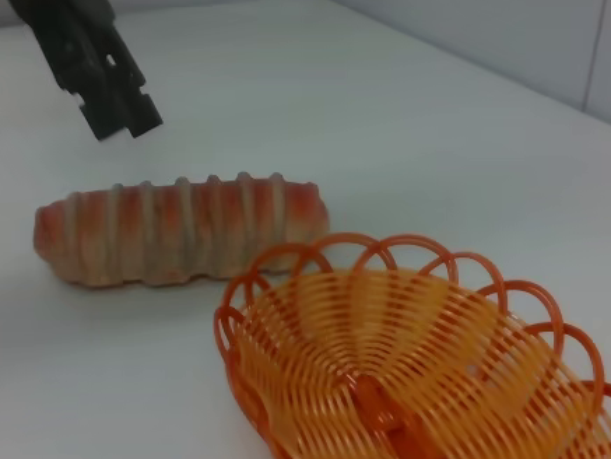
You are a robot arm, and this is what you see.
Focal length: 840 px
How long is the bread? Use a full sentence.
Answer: The estimate for the length of the bread is 14.4 cm.
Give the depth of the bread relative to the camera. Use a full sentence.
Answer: The camera is separated from the bread by 40.3 cm.
